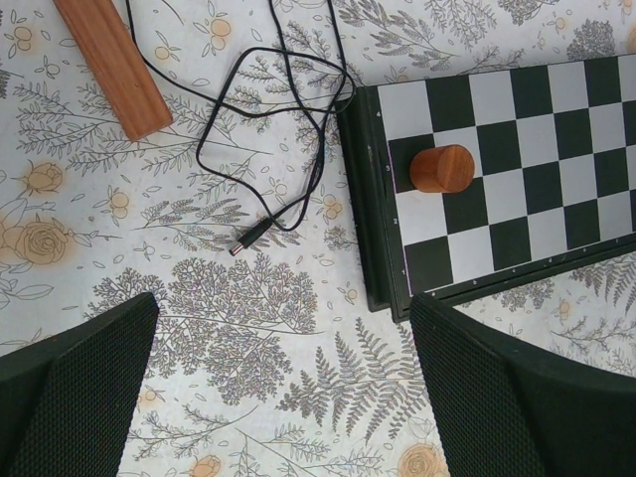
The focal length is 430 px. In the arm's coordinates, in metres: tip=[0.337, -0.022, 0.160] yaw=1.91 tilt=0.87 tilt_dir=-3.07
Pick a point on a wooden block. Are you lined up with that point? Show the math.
Wooden block: at (135, 99)
Where the gripper would land if lowered vertically: (222, 261)
Offset right in the image: about -0.054 m
Offset up in the image: about 0.100 m
Image right, in the arm's axes = (cos(yaw), sin(yaw)) = (cos(1.91), sin(1.91)) = (-0.333, 0.943)
Image up, in the arm's axes = (-sin(yaw), cos(yaw)) = (-0.943, -0.333)
Move = offset right * image right + offset up * image up = -0.054 * (-0.333, 0.943) + 0.100 * (-0.943, -0.333) = (-0.076, -0.084) m
Goal = tip + move = (0.337, -0.022) + (-0.076, -0.084) = (0.261, -0.106) m
Distance to move = sqrt((-0.076)^2 + (-0.084)^2) = 0.113 m
Lined up (within 0.02 m)? 0.113 >= 0.02, so no
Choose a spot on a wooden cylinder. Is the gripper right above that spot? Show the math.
Wooden cylinder: at (442, 164)
Where the gripper would land if lowered vertically: (222, 261)
Offset right in the image: about 0.123 m
Offset up in the image: about 0.063 m
Image right, in the arm's axes = (cos(yaw), sin(yaw)) = (cos(1.91), sin(1.91)) = (-0.333, 0.943)
Image up, in the arm's axes = (-sin(yaw), cos(yaw)) = (-0.943, -0.333)
Move = offset right * image right + offset up * image up = 0.123 * (-0.333, 0.943) + 0.063 * (-0.943, -0.333) = (-0.100, 0.095) m
Goal = tip + move = (0.337, -0.022) + (-0.100, 0.095) = (0.237, 0.073) m
Distance to move = sqrt((-0.100)^2 + 0.095^2) = 0.138 m
Lined up (within 0.02 m)? 0.138 >= 0.02, so no
